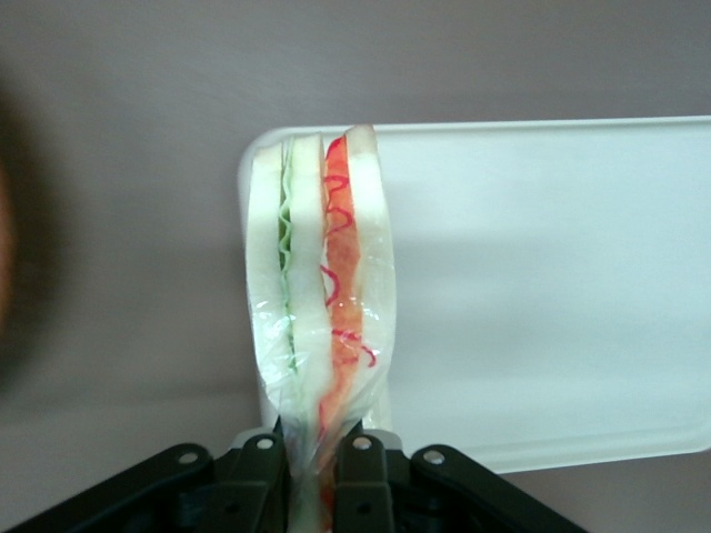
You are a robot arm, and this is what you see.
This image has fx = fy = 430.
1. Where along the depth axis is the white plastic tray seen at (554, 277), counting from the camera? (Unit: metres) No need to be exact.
0.32m
